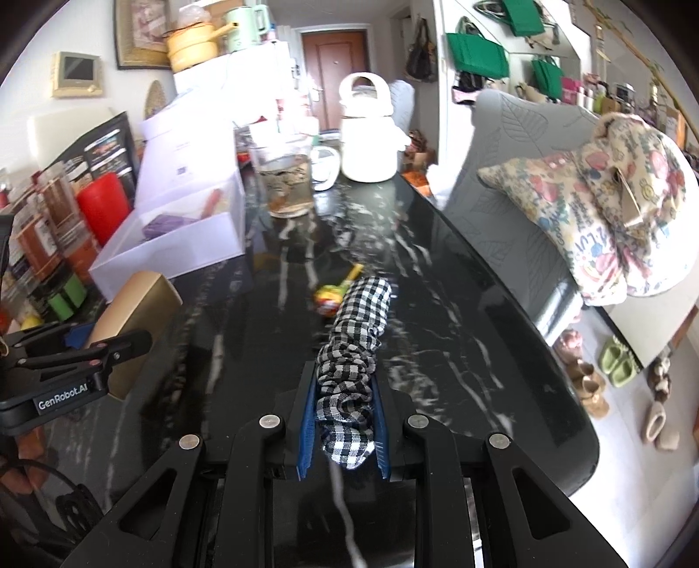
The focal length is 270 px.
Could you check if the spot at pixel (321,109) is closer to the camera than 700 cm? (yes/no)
yes

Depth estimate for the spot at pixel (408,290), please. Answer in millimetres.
236

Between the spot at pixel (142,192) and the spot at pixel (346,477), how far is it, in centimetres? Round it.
57

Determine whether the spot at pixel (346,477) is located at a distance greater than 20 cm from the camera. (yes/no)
no

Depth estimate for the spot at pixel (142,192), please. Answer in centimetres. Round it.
39

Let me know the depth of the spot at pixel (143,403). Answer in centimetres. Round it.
17

